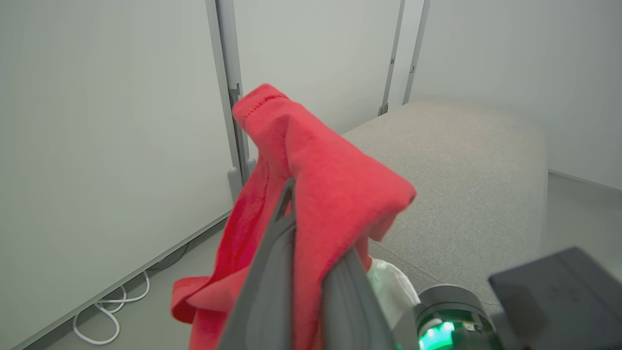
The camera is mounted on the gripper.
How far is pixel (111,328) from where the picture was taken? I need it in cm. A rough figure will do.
57 centimetres
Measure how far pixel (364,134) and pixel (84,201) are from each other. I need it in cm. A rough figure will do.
72 centimetres
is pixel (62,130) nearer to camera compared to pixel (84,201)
yes
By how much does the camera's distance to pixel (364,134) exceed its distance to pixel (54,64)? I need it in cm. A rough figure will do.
35 centimetres
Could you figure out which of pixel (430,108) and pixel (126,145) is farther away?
pixel (430,108)
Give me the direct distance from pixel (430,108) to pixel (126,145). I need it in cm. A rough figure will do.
102 centimetres
